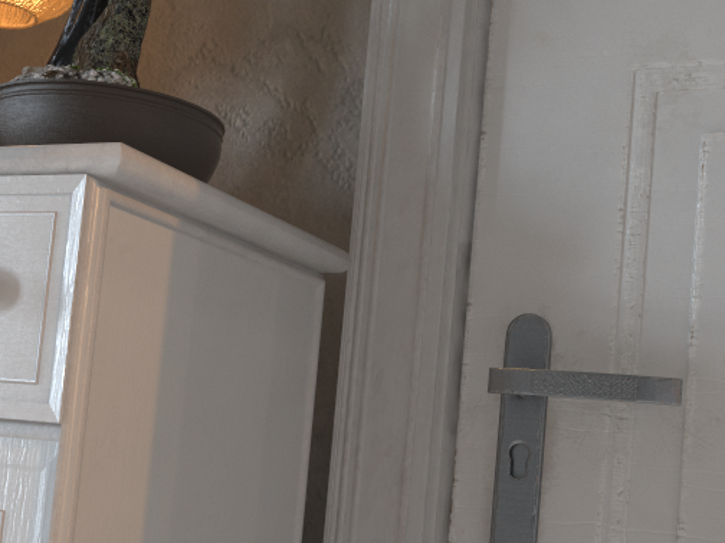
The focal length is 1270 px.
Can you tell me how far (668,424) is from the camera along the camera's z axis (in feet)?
3.36

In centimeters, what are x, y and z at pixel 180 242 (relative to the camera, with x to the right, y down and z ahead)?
(-13, -2, 88)

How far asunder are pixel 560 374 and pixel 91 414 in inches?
15.7

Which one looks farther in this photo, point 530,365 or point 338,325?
point 338,325

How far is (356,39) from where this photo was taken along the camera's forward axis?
122cm

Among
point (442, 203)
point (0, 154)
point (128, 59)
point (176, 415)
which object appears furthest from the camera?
point (442, 203)

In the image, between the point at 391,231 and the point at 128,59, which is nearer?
the point at 128,59

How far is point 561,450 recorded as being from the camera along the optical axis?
105cm

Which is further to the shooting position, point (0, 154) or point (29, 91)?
point (29, 91)

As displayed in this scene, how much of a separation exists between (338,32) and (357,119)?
0.09m

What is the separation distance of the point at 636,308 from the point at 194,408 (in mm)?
379

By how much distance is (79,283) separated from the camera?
0.78 m

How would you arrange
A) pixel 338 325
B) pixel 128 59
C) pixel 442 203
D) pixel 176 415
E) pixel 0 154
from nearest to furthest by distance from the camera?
pixel 0 154, pixel 176 415, pixel 128 59, pixel 442 203, pixel 338 325

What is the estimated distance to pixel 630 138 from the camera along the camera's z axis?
1076mm

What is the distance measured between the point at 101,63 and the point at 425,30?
29cm

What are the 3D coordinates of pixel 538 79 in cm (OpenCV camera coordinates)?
(15, -16, 111)

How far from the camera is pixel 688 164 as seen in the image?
1057 millimetres

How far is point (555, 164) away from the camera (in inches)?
43.1

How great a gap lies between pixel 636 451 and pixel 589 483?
1.8 inches

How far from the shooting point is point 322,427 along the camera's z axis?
116 centimetres

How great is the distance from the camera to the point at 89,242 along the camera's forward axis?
2.57 ft

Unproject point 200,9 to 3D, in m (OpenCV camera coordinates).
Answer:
(-0.16, -0.26, 1.29)

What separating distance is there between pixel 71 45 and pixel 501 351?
0.46 metres
